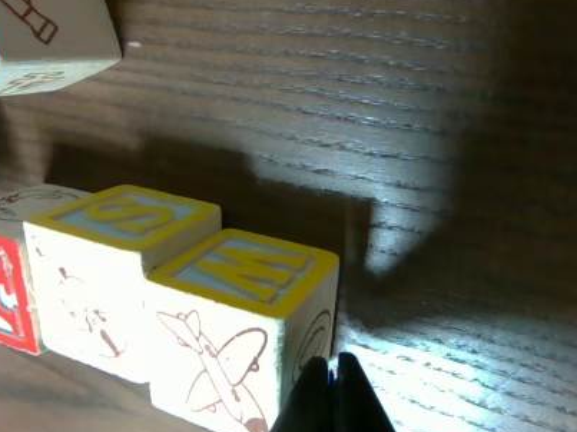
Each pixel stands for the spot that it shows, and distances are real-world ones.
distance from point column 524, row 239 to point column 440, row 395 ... 4 centimeters.
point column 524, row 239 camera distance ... 8 centimeters.
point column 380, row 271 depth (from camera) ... 10 centimeters.
